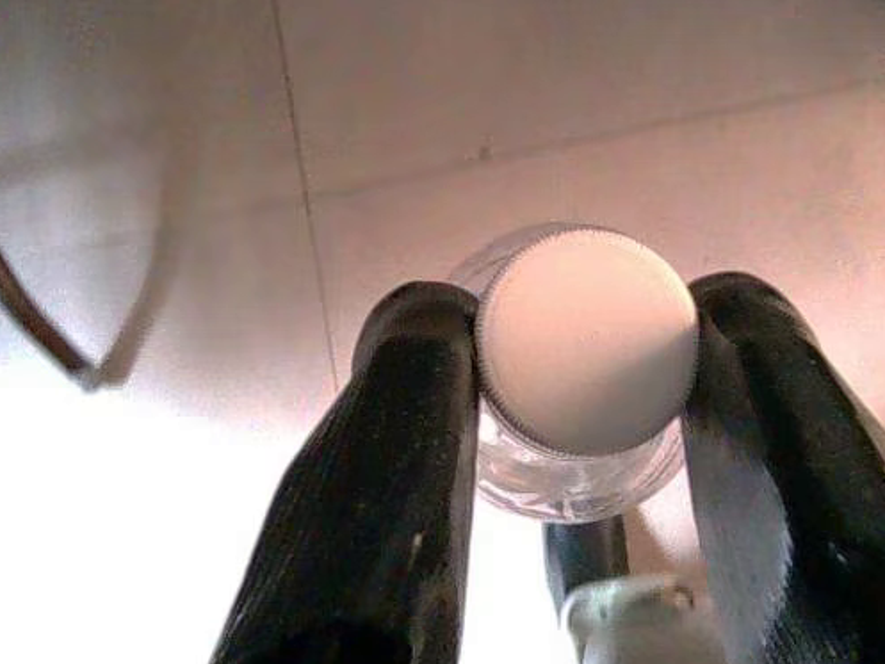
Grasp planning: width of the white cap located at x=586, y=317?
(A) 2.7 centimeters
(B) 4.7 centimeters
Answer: A
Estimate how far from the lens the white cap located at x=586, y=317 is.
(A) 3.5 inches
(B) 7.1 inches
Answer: A
